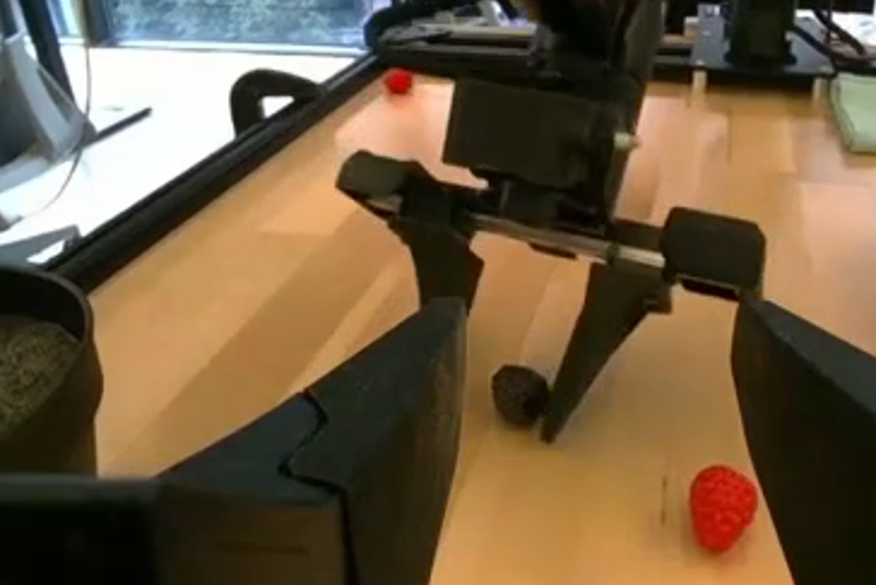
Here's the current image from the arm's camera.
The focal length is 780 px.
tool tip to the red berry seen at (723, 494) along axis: 5.2 in
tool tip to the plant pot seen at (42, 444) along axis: 3.4 in
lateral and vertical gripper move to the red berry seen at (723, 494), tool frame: Right by 2.3 in / down by 5.6 in
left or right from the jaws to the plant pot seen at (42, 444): Left
